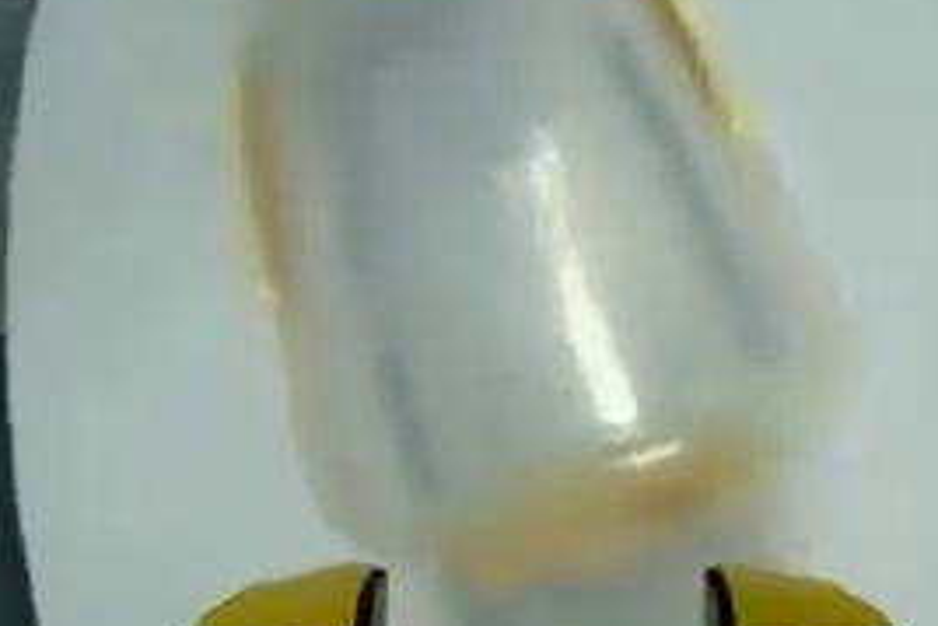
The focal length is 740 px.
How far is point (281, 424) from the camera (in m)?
0.221
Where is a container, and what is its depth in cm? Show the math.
Location: (526, 218)
Endpoints: (268, 284), (773, 169)
Span in pixels = sqrt((773 - 268)^2 + (284 - 169)^2) = 518 px
Actual span ≈ 17.3 cm
Depth = focal length * actual span / span in pixels = 740 * 17.3 / 518 = 24.7 cm
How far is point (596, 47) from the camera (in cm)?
26.1
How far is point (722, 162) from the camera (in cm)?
23.2
